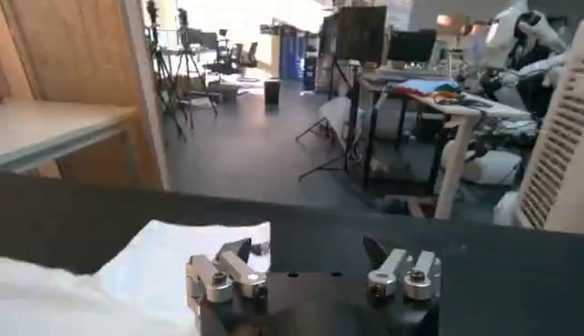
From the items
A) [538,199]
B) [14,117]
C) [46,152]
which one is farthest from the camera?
[538,199]

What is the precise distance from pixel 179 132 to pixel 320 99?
3.006m

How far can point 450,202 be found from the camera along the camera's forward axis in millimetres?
1608

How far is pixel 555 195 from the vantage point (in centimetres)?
100.7

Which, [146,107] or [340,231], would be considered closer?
[340,231]

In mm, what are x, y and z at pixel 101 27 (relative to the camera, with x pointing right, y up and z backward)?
(-780, 583, -1190)

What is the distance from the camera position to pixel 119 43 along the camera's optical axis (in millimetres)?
1218

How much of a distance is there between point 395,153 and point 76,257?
124.68 inches

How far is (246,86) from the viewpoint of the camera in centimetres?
603.6

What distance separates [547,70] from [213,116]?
3717 millimetres

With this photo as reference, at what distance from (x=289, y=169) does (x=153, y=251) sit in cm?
234.7

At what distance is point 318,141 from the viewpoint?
346.0 centimetres

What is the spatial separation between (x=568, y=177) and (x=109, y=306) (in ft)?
4.138

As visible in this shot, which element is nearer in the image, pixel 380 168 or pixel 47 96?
pixel 47 96

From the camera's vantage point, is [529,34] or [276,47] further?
[276,47]

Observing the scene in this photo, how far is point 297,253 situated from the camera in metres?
0.392

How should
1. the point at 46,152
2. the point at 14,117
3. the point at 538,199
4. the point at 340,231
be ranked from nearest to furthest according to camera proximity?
the point at 340,231 → the point at 46,152 → the point at 14,117 → the point at 538,199

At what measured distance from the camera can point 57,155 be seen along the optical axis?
794mm

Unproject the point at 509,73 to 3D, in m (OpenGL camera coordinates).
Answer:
(1.634, 0.744, -2.225)

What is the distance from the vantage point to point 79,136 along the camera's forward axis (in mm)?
856

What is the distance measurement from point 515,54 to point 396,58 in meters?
1.565

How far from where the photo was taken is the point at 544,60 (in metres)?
2.051

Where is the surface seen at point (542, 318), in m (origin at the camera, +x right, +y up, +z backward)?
(0.264, -0.155, -0.313)
